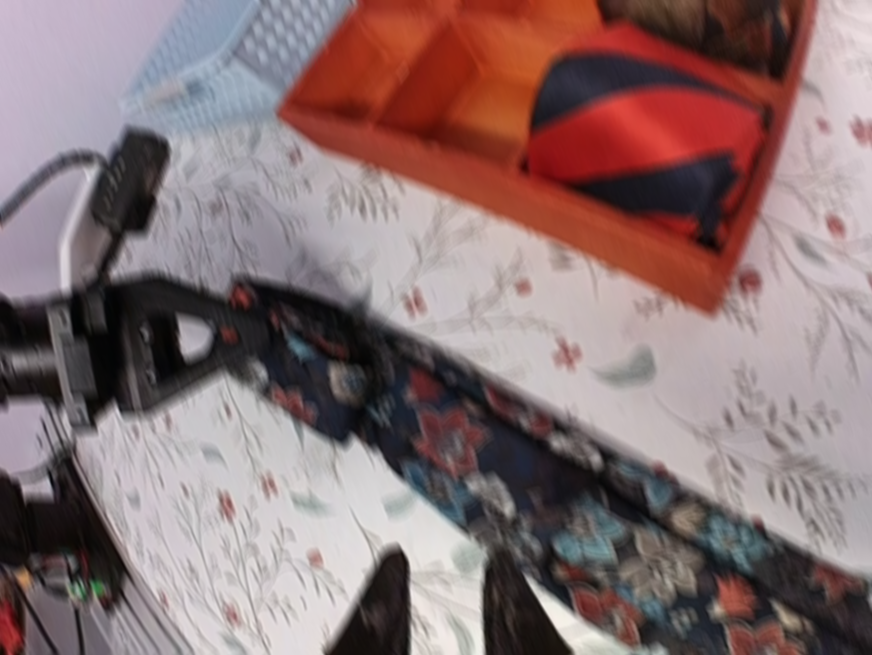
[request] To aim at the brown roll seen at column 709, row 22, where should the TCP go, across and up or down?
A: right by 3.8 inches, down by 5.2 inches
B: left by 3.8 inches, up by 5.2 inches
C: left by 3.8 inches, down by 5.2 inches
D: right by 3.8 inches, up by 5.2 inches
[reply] D: right by 3.8 inches, up by 5.2 inches
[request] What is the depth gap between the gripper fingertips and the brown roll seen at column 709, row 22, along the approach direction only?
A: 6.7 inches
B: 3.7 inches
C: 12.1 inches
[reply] B: 3.7 inches
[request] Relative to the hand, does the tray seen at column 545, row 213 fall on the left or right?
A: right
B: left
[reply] A: right
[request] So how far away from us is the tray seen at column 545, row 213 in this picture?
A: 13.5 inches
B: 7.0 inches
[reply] B: 7.0 inches
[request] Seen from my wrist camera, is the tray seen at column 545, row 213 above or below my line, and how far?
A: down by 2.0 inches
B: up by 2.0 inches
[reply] B: up by 2.0 inches
